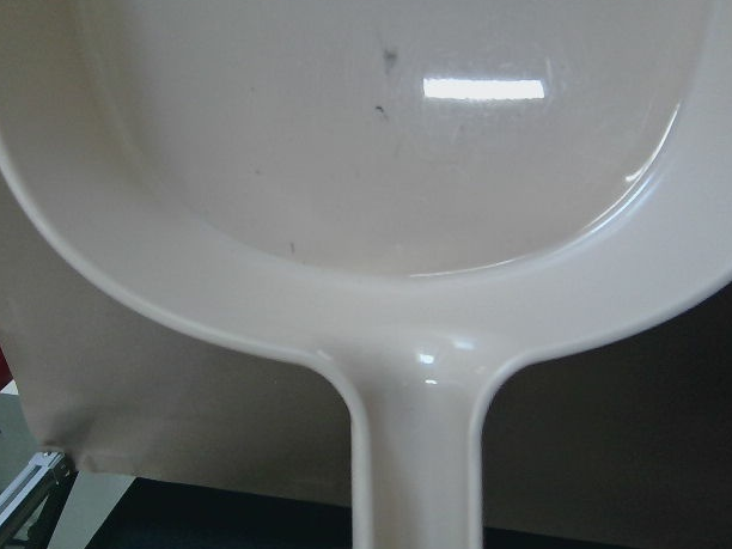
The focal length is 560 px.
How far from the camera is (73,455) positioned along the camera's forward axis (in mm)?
653

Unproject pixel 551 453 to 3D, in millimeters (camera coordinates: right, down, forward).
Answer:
(178, 172, 529)

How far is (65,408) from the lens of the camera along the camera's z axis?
2.026 ft

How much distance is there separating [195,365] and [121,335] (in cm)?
7.8

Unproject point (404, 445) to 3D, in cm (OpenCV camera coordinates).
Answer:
(1.4, 6.3, 20.3)

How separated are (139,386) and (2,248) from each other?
0.186 m

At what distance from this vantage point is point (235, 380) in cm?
55.6

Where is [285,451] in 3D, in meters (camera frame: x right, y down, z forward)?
(-0.085, 0.188, 0.588)

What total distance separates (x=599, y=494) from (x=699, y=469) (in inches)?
3.61

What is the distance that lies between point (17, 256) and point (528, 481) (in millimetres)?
542

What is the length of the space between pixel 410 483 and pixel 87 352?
48.2 centimetres

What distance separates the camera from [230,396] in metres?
0.566

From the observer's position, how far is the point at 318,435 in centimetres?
57.0

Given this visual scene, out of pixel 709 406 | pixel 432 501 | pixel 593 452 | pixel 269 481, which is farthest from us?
pixel 269 481

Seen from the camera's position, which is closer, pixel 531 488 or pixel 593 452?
pixel 593 452

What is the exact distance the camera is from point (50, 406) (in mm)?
620

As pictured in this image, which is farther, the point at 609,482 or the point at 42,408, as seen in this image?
the point at 42,408

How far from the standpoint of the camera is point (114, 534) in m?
0.670

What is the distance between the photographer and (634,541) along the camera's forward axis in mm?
558

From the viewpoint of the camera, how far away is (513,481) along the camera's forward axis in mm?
557

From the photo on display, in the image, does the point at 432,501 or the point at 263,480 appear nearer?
the point at 432,501

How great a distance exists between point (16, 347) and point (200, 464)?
23.1 centimetres

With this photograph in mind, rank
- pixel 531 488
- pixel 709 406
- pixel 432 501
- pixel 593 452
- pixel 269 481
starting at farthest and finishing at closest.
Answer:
pixel 269 481 > pixel 531 488 > pixel 593 452 > pixel 709 406 > pixel 432 501
